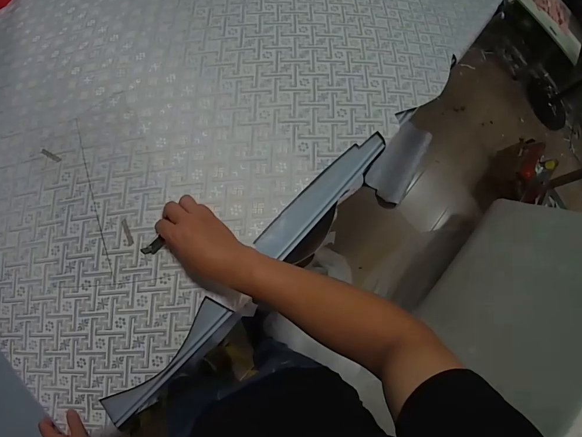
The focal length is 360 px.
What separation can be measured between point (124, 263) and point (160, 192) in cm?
12.8

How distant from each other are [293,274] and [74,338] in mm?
377

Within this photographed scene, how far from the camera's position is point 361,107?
2.055 feet

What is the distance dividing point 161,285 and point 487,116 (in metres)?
1.89

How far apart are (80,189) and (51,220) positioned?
0.251 feet

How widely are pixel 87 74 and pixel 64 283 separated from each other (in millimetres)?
401

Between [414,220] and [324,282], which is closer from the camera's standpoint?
[324,282]

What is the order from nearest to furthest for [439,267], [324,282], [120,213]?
[324,282] < [120,213] < [439,267]

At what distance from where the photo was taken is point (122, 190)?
0.54 m

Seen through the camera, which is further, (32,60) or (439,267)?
(439,267)

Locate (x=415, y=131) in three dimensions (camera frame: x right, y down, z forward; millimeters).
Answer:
(613, -424, 1644)

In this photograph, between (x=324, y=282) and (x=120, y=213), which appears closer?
(x=324, y=282)

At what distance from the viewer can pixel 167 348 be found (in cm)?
50.8

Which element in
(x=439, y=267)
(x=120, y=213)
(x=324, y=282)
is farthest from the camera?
(x=439, y=267)

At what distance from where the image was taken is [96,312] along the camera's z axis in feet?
1.65

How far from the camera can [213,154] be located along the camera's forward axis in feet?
1.90

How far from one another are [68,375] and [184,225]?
0.33 m

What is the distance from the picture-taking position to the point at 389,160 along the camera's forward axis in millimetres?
1611

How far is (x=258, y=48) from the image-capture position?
62.4 centimetres

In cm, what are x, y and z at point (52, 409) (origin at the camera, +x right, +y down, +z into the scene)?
(-39.5, 32.1, 44.7)

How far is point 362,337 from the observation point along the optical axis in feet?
1.32

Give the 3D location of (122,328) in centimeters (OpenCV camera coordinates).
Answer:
(-26.3, 17.1, 50.4)

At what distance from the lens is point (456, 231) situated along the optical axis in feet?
5.05
